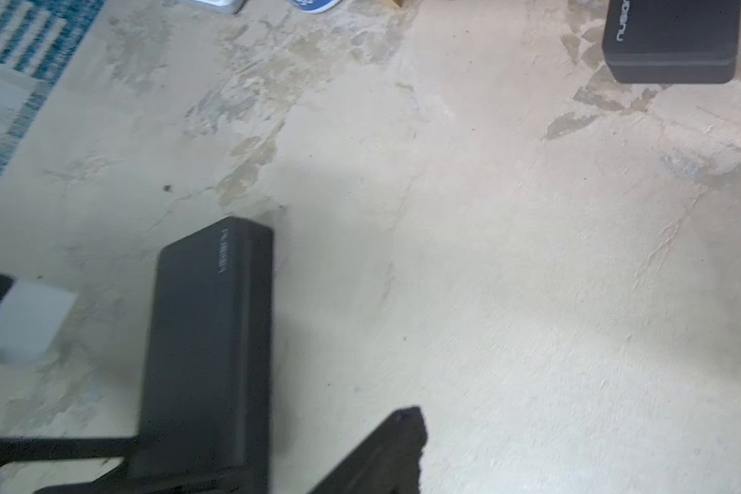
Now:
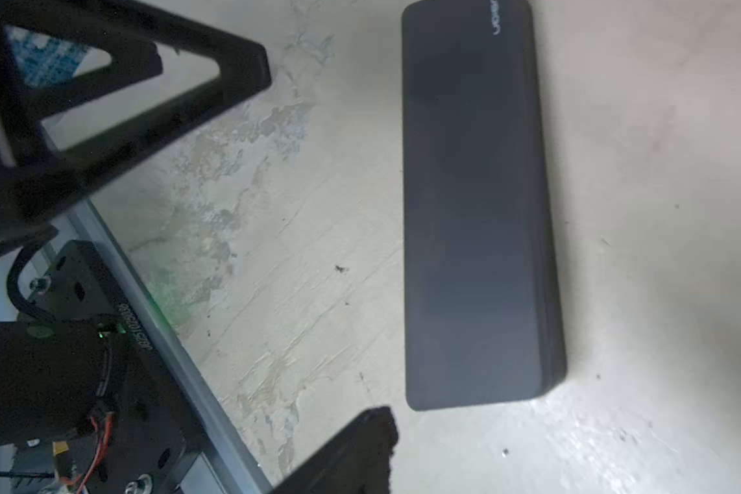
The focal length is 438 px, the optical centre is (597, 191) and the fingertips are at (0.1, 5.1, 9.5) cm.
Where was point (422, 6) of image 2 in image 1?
[170, 253]
